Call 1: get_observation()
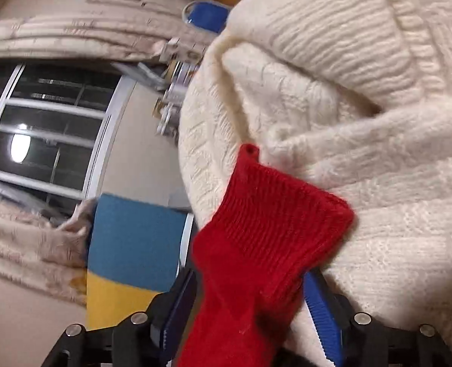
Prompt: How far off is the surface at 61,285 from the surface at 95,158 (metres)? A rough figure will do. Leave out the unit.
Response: 0.7

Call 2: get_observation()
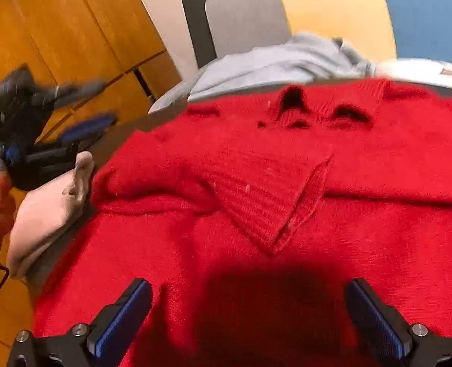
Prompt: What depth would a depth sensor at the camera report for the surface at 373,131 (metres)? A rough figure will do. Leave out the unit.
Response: 0.2

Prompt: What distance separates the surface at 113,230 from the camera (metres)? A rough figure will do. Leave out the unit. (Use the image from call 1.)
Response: 1.0

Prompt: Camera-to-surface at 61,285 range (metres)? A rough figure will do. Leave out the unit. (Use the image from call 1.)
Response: 0.9

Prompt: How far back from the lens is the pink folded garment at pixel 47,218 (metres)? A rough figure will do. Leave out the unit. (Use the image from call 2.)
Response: 0.3

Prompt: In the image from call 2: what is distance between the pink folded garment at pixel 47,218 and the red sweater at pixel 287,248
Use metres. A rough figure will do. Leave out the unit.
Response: 0.4

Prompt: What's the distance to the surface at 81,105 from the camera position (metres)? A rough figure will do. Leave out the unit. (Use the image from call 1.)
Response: 1.3

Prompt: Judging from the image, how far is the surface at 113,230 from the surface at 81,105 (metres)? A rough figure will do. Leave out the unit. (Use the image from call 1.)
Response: 0.9

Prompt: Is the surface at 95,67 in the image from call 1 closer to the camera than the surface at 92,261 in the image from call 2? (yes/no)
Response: no

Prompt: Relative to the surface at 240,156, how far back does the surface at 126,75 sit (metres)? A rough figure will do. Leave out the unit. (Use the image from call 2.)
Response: 1.0

